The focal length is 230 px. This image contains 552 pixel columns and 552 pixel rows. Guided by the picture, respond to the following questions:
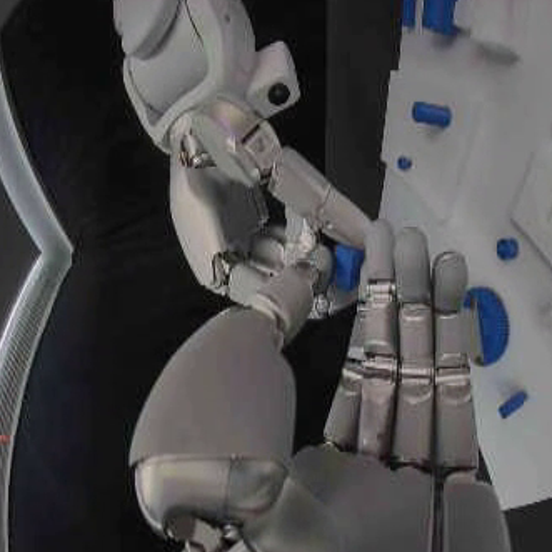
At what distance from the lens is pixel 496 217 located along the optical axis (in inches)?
5.11

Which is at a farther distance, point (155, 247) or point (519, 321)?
point (155, 247)

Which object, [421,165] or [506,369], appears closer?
[506,369]

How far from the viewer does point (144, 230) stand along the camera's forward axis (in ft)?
4.651

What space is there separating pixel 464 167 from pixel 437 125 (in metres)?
0.039

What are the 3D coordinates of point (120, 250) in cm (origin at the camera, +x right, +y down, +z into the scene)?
(-105.4, -16.7, 137.9)

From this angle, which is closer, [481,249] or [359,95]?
[481,249]

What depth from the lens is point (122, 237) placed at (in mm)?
1479

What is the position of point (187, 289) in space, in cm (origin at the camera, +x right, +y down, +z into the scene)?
(-39.6, 3.9, 99.3)

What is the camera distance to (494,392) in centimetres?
13.5

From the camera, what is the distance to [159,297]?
1.019 meters

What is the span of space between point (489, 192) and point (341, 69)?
0.464 m

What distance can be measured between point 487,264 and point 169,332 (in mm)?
984

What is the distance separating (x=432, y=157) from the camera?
0.192 metres

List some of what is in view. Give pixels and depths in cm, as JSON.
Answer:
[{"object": "blue gear", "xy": [486, 317], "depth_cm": 13.8}]

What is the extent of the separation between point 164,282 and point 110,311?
1.216 ft

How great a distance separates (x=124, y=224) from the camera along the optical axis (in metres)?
1.592

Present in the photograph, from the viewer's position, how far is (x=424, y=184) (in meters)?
0.215
